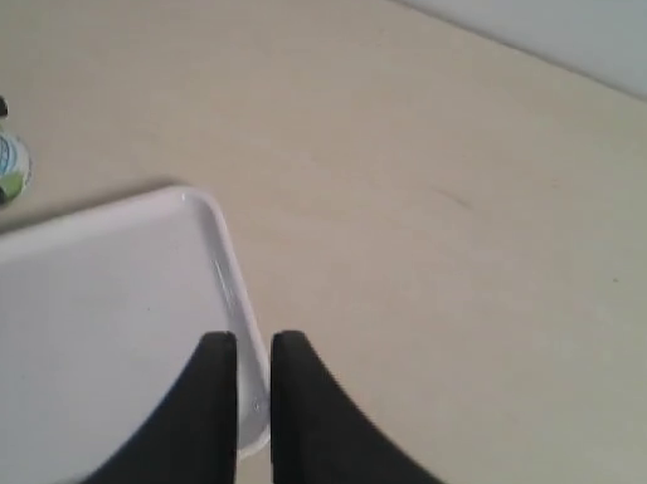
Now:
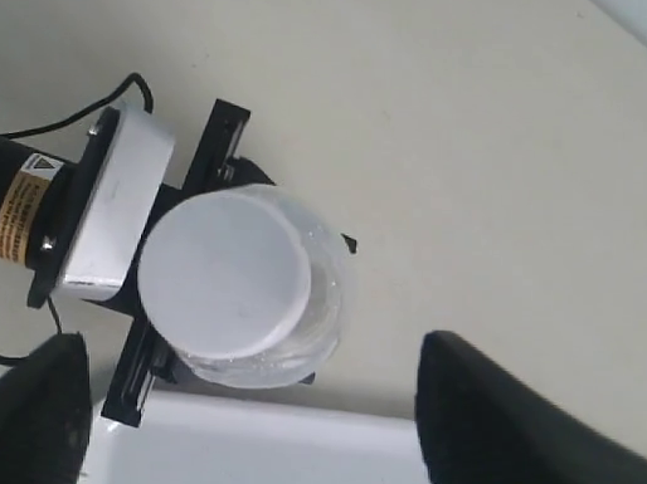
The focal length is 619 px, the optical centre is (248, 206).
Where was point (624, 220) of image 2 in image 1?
[218, 29]
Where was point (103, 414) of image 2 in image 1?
out of view
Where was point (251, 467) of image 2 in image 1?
[7, 281]
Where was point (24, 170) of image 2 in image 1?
out of view
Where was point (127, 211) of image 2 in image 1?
out of view
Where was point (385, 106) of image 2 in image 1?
[38, 6]
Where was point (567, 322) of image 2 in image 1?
[197, 106]
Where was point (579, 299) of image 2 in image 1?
[202, 89]
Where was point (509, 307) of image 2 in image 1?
[158, 111]
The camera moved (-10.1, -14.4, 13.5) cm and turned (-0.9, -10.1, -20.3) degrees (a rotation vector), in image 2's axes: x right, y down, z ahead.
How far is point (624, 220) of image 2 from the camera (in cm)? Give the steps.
In image 1: (218, 29)
Lens distortion: small
Corrected for the turn = (218, 29) rotated by (0.9, 10.1, 20.3) degrees = (392, 36)
Parallax in x = 392 - 624 = -232 px
Pixels from centre = 392 - 248 = 144 px
Depth = (focal length · move right - pixels from centre · move ahead) / parallax = (619 · (-10.1) - 144 · 13.5) / (-232) = (-6251.9 - 1944) / (-232) = -8195.9 / (-232) = 35.3 cm
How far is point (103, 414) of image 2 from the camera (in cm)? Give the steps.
In image 1: out of view, so can't triangulate
Estimated depth ≈ 29.5 cm
